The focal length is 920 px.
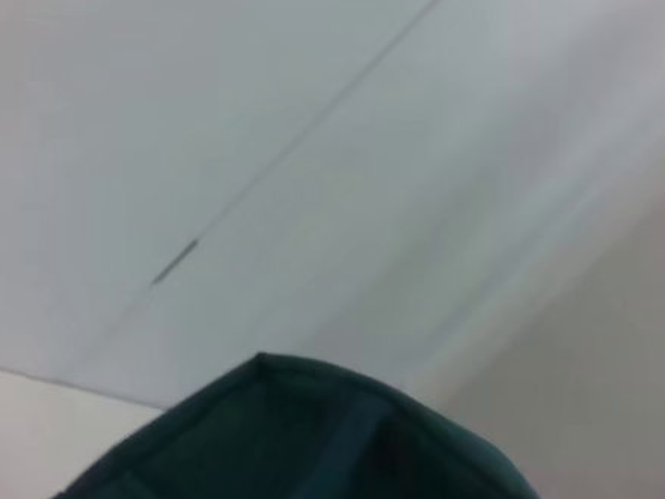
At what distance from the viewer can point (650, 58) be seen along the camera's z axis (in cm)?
101.0

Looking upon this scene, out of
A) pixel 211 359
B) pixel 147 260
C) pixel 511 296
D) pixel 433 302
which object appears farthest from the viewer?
pixel 511 296

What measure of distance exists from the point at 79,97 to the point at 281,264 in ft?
1.02

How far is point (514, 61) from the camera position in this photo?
0.78 m

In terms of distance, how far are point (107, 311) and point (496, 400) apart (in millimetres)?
1091

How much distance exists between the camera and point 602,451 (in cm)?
156.8

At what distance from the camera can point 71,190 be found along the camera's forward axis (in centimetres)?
51.2

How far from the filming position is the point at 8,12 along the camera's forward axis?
0.40m

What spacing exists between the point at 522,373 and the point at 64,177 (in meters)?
1.23

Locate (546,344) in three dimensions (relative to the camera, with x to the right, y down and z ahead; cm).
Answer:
(37.0, 16.5, 160.7)

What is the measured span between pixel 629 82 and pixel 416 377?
1.714 feet

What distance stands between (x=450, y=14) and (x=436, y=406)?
3.380 ft

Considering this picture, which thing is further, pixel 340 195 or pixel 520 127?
pixel 520 127

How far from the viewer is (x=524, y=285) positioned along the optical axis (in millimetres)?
1373

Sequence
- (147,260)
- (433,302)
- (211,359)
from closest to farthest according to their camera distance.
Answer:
1. (147,260)
2. (211,359)
3. (433,302)

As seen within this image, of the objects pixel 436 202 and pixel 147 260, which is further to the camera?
pixel 436 202

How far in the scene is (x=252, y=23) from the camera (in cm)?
51.8

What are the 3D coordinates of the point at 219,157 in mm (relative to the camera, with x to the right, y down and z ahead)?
(-72, -59, 585)

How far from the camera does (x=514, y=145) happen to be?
919mm

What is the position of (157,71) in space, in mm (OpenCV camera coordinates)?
(-94, -96, 492)

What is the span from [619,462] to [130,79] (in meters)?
1.31

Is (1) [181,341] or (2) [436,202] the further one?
(2) [436,202]

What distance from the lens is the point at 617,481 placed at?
1558mm
